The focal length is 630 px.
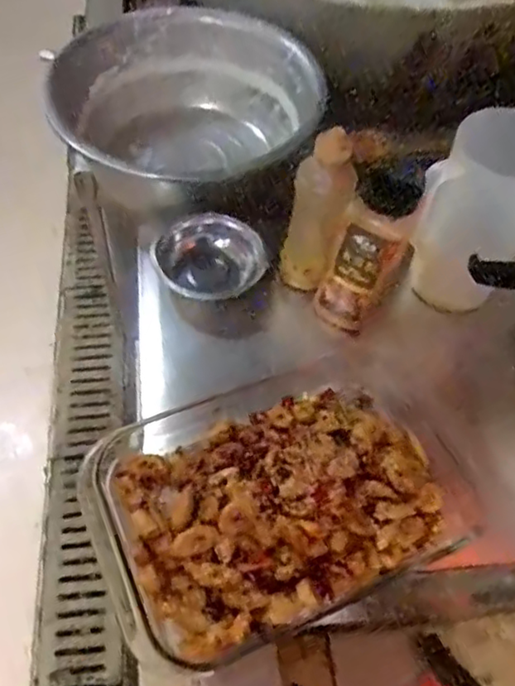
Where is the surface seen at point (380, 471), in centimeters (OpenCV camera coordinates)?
(12.5, 13.1, 65.9)

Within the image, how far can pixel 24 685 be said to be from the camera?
1.195m

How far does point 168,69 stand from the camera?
971 millimetres

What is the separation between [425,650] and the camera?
67.5 centimetres

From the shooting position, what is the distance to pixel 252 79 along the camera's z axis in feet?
3.252

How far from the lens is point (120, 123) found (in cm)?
104.6

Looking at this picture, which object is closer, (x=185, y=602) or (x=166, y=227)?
(x=185, y=602)

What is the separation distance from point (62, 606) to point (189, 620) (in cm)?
80.6

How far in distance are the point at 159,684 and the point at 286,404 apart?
81.8cm

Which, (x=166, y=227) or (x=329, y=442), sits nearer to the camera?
(x=329, y=442)

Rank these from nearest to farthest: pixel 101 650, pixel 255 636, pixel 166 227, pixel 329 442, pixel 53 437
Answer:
pixel 255 636 → pixel 329 442 → pixel 166 227 → pixel 101 650 → pixel 53 437

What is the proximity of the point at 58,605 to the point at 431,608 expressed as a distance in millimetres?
867

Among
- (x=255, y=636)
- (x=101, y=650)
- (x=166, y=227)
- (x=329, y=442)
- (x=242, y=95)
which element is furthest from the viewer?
(x=101, y=650)

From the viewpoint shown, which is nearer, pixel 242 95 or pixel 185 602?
pixel 185 602

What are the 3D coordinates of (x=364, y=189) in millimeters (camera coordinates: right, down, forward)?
(120, -174, 717)

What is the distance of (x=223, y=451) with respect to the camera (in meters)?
0.666

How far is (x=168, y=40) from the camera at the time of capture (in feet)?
3.038

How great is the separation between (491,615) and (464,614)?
0.028 metres

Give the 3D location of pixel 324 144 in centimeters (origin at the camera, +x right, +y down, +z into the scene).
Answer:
(7.0, -21.0, 66.7)

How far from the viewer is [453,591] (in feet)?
2.221

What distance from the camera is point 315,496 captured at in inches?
24.02

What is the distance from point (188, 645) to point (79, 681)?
801mm

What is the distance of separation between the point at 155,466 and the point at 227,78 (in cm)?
64.2
